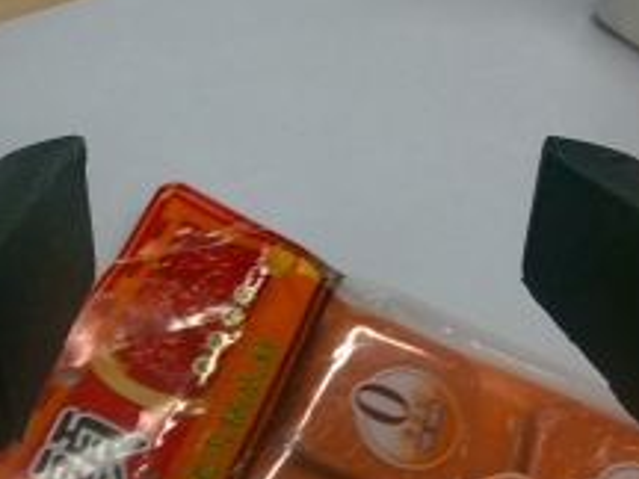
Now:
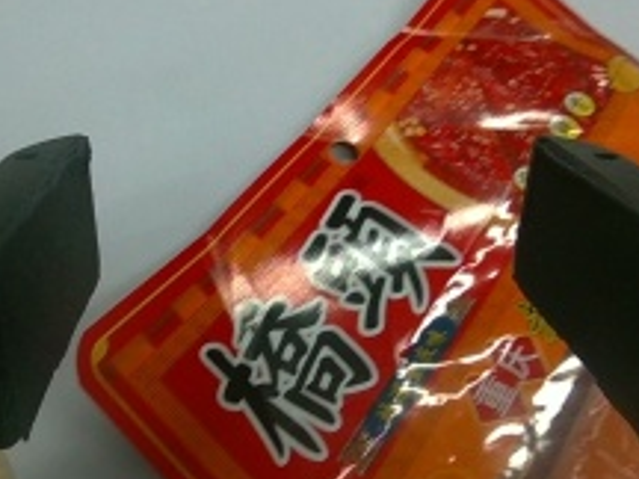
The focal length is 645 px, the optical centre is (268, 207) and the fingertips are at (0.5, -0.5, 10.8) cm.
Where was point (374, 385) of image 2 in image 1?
out of view
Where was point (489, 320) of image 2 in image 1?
out of view
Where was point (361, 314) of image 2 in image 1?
out of view
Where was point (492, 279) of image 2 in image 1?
[171, 454]
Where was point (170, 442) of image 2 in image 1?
out of view
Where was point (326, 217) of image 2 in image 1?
[52, 433]
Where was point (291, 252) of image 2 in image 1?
[24, 469]
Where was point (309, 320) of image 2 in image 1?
out of view
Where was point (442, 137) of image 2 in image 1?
[141, 346]
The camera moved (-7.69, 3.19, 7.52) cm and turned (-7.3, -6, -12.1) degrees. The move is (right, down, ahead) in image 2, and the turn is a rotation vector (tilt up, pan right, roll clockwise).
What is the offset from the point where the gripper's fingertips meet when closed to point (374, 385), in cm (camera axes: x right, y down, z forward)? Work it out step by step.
In image 1: out of view, so can't triangulate
Depth ≈ 13.7 cm
Right of the camera = (x − centre x) × depth / focal length = (374 − 268) × 13.7 / 645 = 2.3 cm
Down from the camera = (y − centre y) × depth / focal length = (385 − 207) × 13.7 / 645 = 3.8 cm
Offset = (right, down, depth) − fingertips = (2.3, 3.8, 13.7) − (0.5, -0.5, 10.8) = (1.8, 4.3, 2.9) cm
Between the fingers? no
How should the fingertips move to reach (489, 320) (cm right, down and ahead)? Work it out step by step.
In image 1: out of view, so can't triangulate
Depth ≈ 14.6 cm
Right of the camera = (x − centre x) × depth / focal length = (489 − 268) × 14.6 / 645 = 5.0 cm
Down from the camera = (y − centre y) × depth / focal length = (320 − 207) × 14.6 / 645 = 2.6 cm
Offset = (right, down, depth) − fingertips = (5.0, 2.6, 14.6) − (0.5, -0.5, 10.8) = (4.5, 3.1, 3.8) cm
Between the fingers? no
